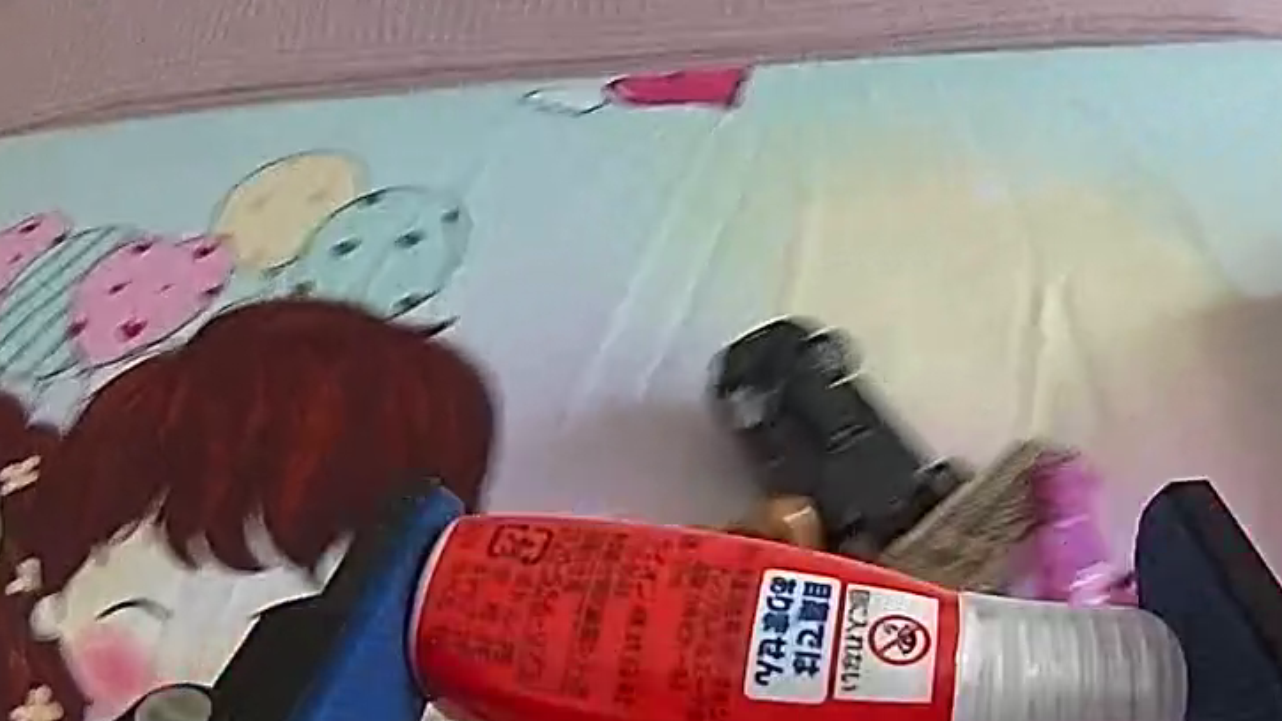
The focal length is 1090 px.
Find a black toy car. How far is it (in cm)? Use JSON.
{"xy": [813, 429], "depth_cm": 25.0}
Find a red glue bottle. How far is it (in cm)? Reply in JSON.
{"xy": [705, 661], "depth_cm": 9.2}
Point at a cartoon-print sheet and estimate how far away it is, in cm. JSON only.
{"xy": [36, 413], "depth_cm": 27.7}
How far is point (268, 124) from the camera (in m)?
0.392
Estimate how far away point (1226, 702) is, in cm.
8.7
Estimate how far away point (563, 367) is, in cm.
29.6
